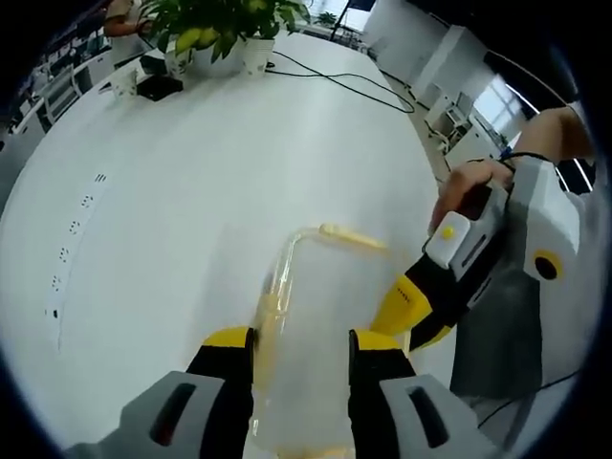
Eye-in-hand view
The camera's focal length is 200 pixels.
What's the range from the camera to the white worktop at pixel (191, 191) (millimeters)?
212 millimeters
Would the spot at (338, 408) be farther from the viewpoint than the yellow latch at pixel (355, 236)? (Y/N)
N
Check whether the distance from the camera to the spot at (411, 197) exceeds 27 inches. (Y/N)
N
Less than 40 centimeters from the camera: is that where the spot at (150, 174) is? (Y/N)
Y
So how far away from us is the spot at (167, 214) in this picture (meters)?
0.193 meters
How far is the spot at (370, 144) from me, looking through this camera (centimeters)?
34.6 centimeters
